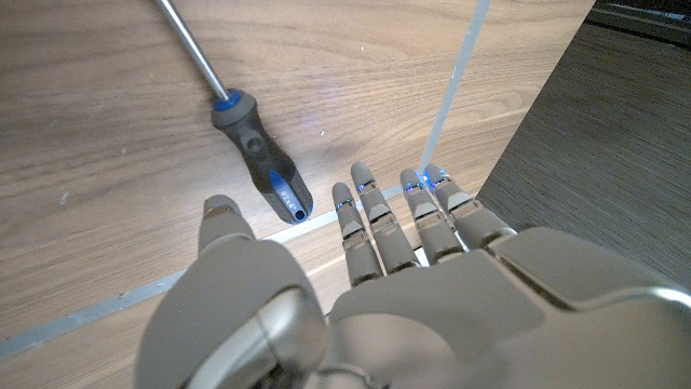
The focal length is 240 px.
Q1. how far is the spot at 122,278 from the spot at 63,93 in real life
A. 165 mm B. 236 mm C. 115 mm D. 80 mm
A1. C

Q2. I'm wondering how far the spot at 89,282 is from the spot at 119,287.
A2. 16 mm

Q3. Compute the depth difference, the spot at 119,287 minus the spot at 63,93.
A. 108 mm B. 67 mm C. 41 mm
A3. B

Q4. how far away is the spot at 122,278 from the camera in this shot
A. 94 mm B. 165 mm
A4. B

